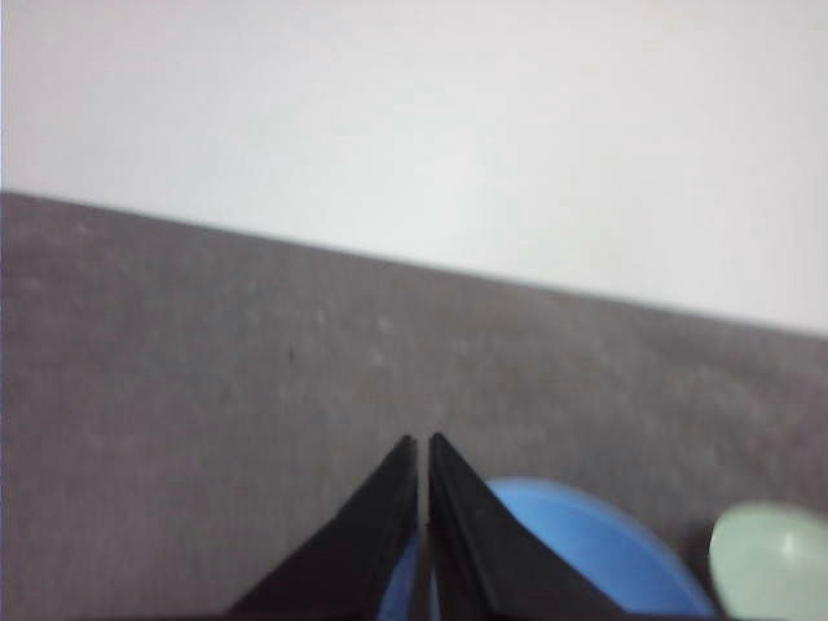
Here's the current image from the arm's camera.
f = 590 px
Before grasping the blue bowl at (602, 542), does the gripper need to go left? no
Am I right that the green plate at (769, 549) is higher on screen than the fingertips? no
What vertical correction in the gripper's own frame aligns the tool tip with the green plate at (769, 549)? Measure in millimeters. 227 down
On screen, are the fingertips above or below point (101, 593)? above
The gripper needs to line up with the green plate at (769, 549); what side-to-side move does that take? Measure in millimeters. 238 right
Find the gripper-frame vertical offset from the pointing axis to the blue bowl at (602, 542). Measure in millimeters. 161 down
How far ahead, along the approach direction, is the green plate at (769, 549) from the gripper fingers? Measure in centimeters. 22.0
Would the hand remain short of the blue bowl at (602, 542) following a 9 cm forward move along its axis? yes
